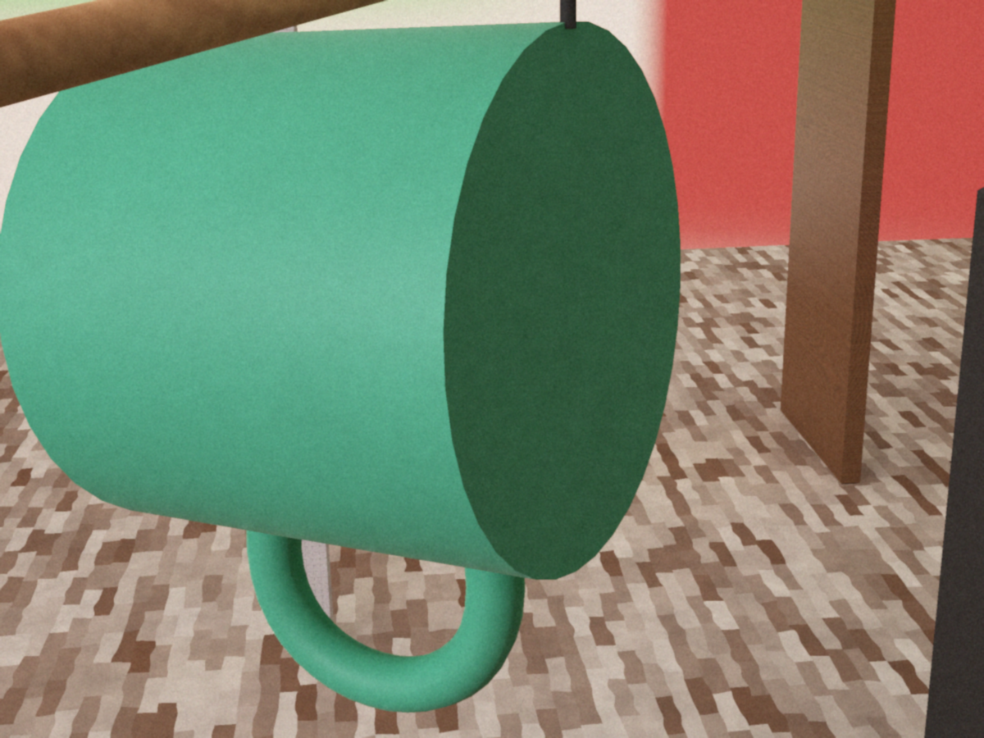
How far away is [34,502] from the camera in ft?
8.40

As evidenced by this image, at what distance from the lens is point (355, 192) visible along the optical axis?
183 mm

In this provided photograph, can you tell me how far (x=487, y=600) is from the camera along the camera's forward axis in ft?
0.76

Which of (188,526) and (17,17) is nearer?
(17,17)

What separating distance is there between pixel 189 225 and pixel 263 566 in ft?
0.26

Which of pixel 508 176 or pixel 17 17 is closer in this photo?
pixel 17 17

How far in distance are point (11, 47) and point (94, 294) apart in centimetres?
10.1

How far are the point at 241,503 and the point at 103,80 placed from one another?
0.227 ft

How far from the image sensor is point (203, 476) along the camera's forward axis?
0.682 ft

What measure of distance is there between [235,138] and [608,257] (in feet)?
0.20

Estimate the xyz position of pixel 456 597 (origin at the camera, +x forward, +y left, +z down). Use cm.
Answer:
(218.8, 5.6, 35.8)

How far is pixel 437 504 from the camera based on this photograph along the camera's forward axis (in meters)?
0.19

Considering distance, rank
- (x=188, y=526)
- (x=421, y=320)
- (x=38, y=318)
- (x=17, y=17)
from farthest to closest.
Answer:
(x=188, y=526)
(x=38, y=318)
(x=421, y=320)
(x=17, y=17)

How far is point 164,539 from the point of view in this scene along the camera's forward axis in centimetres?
240.4

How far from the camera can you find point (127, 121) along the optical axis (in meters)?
0.21

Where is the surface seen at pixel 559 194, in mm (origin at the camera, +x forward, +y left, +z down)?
(201, -10, -25)

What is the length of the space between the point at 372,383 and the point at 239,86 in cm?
5.2

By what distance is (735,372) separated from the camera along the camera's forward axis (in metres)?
3.18

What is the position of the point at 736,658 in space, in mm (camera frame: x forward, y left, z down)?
(1999, -351, 416)

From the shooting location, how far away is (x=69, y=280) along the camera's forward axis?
0.20m

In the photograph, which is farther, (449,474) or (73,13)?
(449,474)

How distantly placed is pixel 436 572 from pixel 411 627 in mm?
181

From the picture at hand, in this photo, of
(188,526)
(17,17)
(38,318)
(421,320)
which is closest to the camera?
(17,17)
